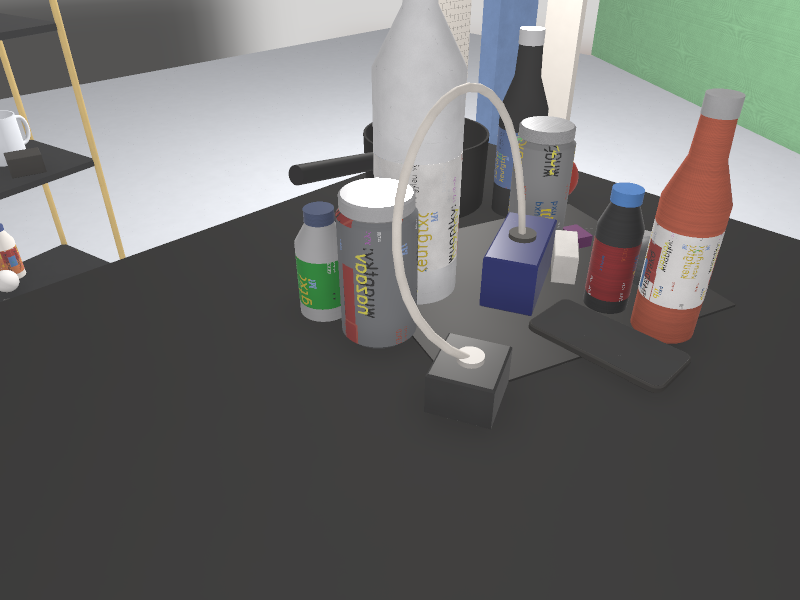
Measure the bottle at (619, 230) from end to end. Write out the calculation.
True size ≈ 13.3 cm
Endpoints: (603, 312), (629, 183)
Size in the image = √((629 - 603)² + (312 - 183)²) = 132 px
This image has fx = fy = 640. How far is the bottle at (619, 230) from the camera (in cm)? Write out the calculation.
Depth = focal length · true size / size in the image = 640 · 13.3 / 132 = 64.5 cm
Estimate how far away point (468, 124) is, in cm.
91.0
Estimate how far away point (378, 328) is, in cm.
59.2
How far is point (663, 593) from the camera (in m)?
0.405
